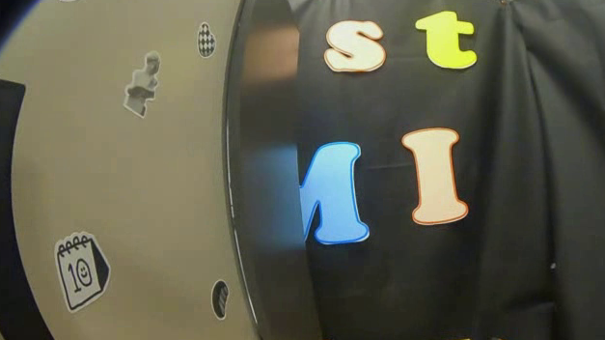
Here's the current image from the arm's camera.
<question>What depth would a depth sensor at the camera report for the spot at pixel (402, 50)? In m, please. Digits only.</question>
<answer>0.846</answer>
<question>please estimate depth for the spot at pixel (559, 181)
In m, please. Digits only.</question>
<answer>0.565</answer>
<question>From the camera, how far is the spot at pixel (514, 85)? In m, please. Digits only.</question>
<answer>0.716</answer>
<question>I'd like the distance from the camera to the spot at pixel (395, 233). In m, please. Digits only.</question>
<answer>0.743</answer>
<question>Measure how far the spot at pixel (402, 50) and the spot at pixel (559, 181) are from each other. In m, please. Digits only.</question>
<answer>0.619</answer>
